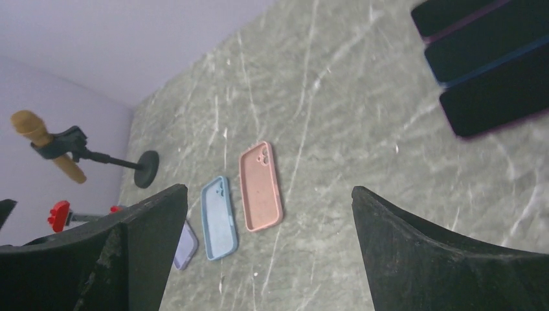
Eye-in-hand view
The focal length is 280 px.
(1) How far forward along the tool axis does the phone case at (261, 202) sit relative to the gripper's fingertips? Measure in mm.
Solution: 169mm.
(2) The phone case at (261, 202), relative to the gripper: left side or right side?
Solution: Left.
